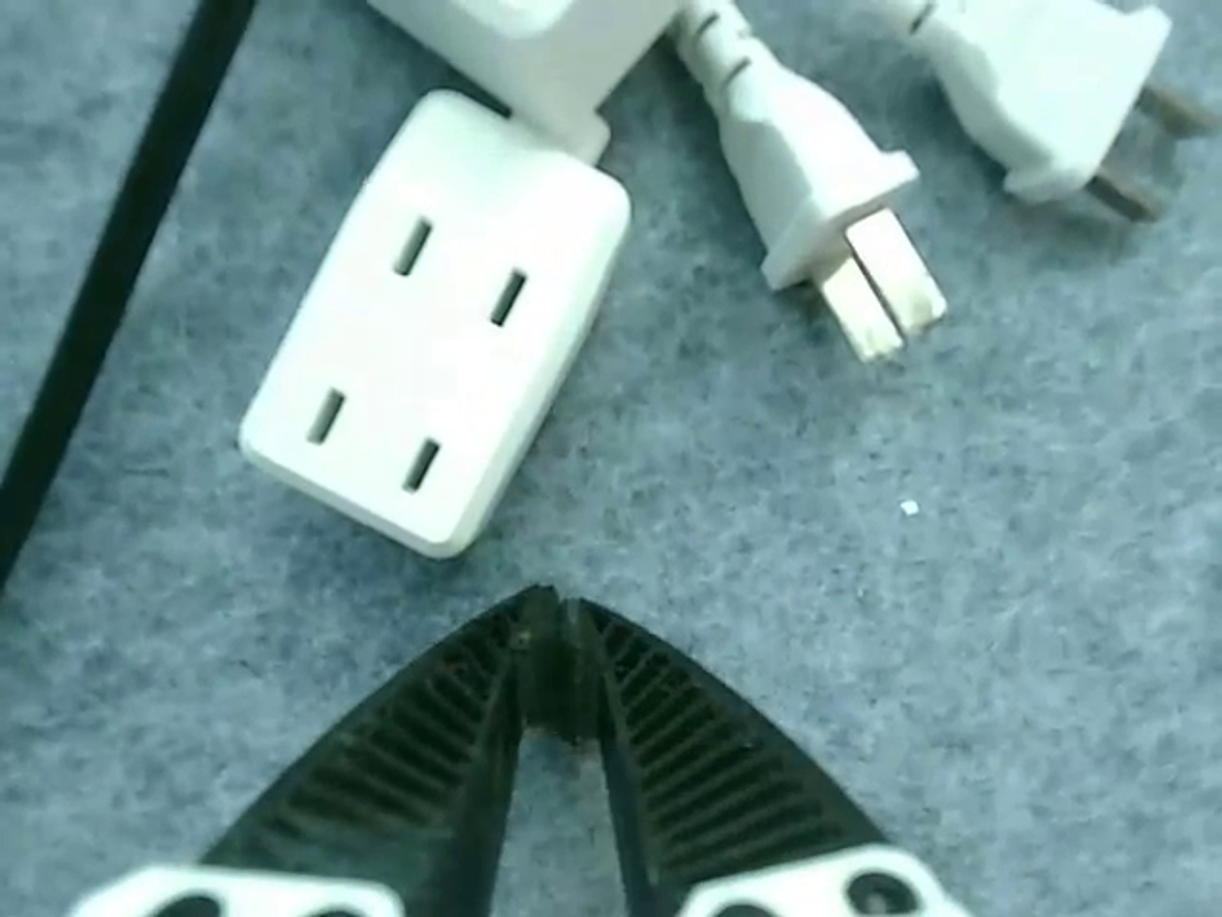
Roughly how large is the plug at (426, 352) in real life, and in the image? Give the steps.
Actual span ~ 5.0 cm
Opposite edges: (344, 511), (538, 138)
Apparent span = sqrt((538 - 344)**2 + (511 - 138)**2) = 420 px
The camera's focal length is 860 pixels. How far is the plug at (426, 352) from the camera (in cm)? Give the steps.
Distance = focal length * actual span / apparent span = 860 * 5.0 / 420 = 10.2 cm
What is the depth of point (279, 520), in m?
0.120
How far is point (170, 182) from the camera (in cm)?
11.7
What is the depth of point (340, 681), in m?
0.122
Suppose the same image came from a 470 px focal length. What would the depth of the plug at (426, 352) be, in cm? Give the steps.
Distance = focal length * actual span / apparent span = 470 * 5.0 / 420 = 5.6 cm
